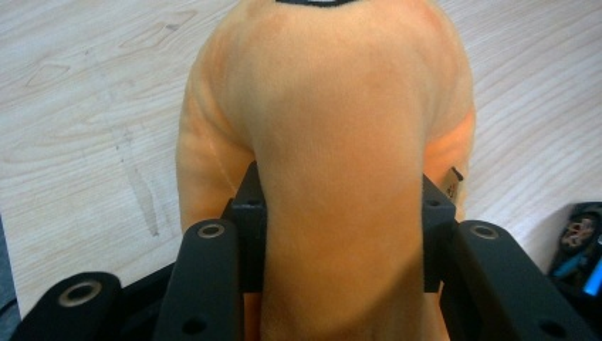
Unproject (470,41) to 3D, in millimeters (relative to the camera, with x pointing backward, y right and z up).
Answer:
(-208, 115, 88)

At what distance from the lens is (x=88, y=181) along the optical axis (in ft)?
0.627

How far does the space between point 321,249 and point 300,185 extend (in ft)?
0.051

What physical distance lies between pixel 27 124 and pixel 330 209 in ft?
0.789

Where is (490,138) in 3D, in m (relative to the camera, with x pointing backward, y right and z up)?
(-0.184, 0.114, 0.019)

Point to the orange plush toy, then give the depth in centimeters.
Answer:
(334, 121), 7.1 centimeters

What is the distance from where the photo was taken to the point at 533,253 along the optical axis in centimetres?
16.1

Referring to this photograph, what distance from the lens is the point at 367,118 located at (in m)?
0.071

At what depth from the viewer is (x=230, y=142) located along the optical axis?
0.108 metres

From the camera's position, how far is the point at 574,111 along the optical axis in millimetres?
186

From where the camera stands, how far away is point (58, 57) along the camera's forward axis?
22.6 cm

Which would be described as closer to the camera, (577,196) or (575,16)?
(577,196)

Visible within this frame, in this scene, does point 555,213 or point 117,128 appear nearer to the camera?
point 555,213

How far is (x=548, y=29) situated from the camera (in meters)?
0.208

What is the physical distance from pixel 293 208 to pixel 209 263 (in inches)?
0.89

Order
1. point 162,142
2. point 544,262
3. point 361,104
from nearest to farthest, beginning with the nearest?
point 361,104, point 544,262, point 162,142

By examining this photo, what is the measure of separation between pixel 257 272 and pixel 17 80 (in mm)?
257

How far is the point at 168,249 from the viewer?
6.81 inches
